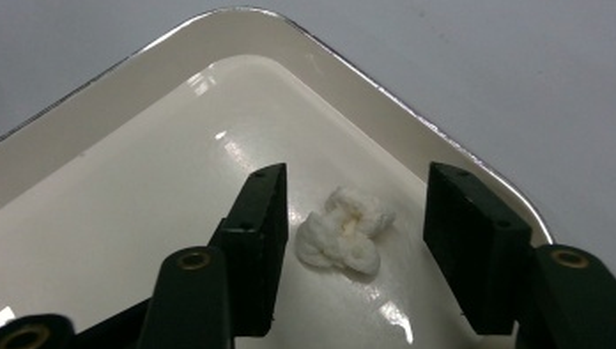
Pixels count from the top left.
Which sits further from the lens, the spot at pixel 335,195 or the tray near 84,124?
The tray near 84,124
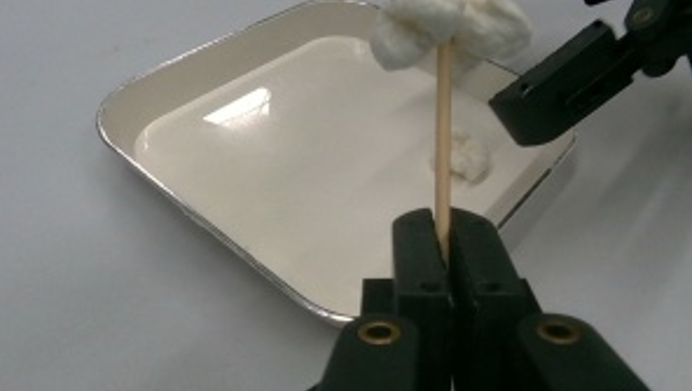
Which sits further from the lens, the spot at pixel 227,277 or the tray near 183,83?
The tray near 183,83
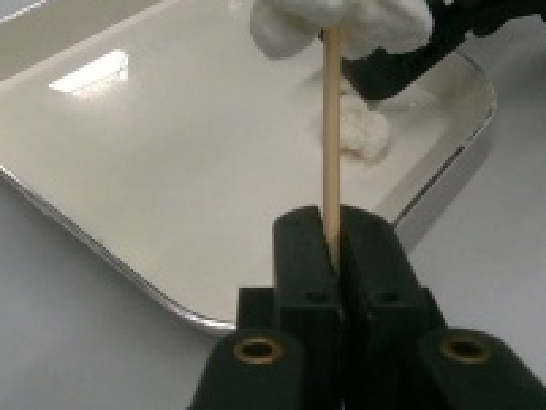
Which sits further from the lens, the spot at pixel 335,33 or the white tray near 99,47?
The white tray near 99,47
